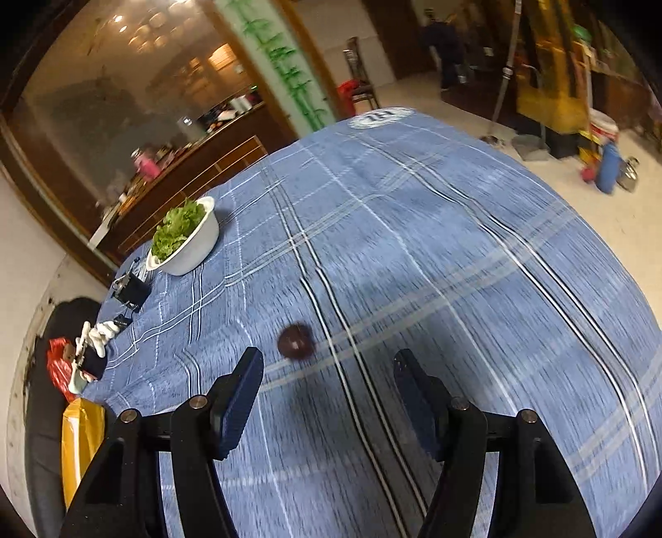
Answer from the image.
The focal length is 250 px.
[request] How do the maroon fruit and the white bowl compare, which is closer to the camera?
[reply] the maroon fruit
